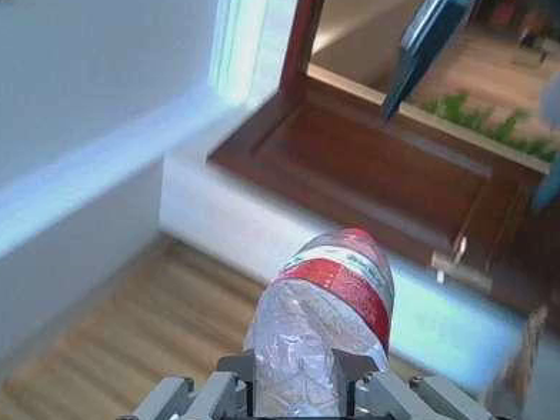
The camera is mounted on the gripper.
<question>Estimate the camera's range to the spot at x=356, y=69. Reply in plain English.</question>
<answer>Relative to the camera, the spot at x=356, y=69 sits at a depth of 209 cm.</answer>
<question>How much is the distance from the spot at x=93, y=147 to the spot at x=230, y=205? Reply in plain English.</question>
<answer>The estimated distance from the spot at x=230, y=205 to the spot at x=93, y=147 is 49 cm.</answer>
<question>Checking: how far is the spot at x=107, y=365 from my camera right now? Reply in plain English.</question>
<answer>The camera is separated from the spot at x=107, y=365 by 180 cm.</answer>
<question>What distance is there between the spot at x=466, y=340 and the spot at x=107, y=365? Reply in plain English.</question>
<answer>The Euclidean distance from the spot at x=466, y=340 to the spot at x=107, y=365 measures 114 cm.</answer>
<question>Is the spot at x=332, y=100 less than 88 cm from the camera? Yes or no?</question>
<answer>No.</answer>
<question>How far away does the spot at x=93, y=147 sit from the point where this was shot? Reply in plain English.</question>
<answer>The estimated depth of the spot at x=93, y=147 from the camera is 177 cm.</answer>
<question>Find the depth of the spot at x=26, y=380. Reply in plain English.</question>
<answer>By my estimate, the spot at x=26, y=380 is 170 cm from the camera.</answer>
<question>Guess how far the spot at x=230, y=205 is from the lens. Reply in plain English.</question>
<answer>The spot at x=230, y=205 sits 195 cm from the camera.</answer>
